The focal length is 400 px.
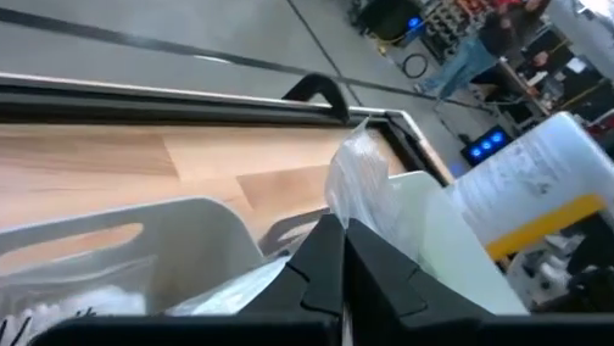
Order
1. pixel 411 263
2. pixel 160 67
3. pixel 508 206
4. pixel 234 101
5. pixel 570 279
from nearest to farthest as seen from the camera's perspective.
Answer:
pixel 411 263 → pixel 234 101 → pixel 508 206 → pixel 570 279 → pixel 160 67

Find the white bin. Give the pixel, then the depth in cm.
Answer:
[94, 260], 16.4 cm

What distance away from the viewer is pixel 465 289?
40.0 centimetres

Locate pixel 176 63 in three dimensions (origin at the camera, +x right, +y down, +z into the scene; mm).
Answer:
(-629, -525, 1876)

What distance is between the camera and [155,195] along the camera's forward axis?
10.60 inches

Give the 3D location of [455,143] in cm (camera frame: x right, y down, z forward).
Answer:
(148.8, -30.2, 396.7)

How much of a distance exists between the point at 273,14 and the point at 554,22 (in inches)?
123.47

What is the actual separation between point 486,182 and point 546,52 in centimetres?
460.2

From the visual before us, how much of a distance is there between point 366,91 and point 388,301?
329.9 centimetres

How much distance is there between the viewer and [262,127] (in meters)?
0.408

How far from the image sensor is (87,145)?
0.837 feet

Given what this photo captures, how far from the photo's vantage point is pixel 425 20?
14.437ft

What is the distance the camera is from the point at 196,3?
92.22 inches

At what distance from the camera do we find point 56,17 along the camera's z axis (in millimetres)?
1536

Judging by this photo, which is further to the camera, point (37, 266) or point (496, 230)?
point (496, 230)

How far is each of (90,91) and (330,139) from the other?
29.0 cm

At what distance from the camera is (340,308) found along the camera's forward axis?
61 mm

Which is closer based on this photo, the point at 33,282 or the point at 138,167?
the point at 33,282
